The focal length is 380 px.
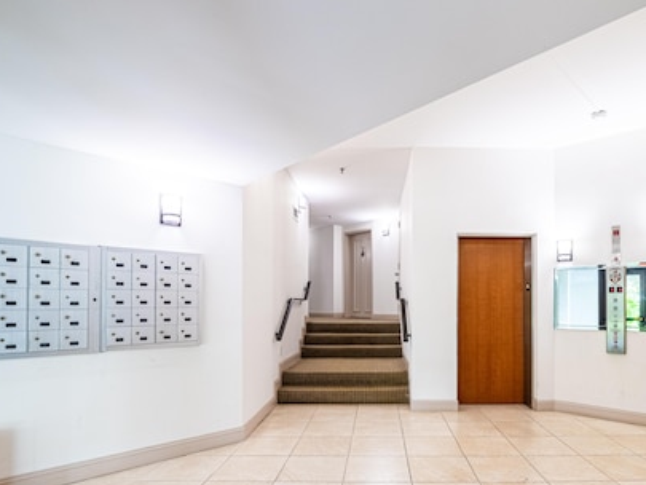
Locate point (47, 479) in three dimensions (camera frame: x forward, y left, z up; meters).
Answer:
(2.96, 1.98, -1.76)

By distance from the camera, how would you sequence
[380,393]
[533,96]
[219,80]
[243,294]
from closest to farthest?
[219,80], [533,96], [243,294], [380,393]

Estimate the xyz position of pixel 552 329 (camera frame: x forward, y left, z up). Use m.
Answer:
(4.23, -2.85, -1.08)

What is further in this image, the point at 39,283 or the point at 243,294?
the point at 243,294

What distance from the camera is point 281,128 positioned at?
267 cm

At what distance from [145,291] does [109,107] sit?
5.10 ft

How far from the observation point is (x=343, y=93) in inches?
85.8

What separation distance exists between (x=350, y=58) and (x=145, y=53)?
0.94 metres

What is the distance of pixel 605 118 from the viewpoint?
3.66 meters

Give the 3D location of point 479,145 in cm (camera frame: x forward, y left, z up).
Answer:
(461, -198, 119)

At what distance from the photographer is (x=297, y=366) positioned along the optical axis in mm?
5709

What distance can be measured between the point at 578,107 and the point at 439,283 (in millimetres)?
2358

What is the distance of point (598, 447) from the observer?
3.05 meters

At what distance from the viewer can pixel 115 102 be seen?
251 cm

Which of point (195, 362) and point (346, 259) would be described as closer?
point (195, 362)

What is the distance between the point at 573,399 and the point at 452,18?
14.7ft

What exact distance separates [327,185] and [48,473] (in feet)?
15.7

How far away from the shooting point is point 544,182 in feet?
14.7

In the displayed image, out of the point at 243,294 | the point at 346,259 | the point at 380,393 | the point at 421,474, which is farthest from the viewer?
the point at 346,259

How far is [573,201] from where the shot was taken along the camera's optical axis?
14.0 feet

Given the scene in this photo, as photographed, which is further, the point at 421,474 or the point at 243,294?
the point at 243,294

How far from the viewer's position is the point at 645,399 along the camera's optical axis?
352 cm

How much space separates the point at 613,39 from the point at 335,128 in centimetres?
203
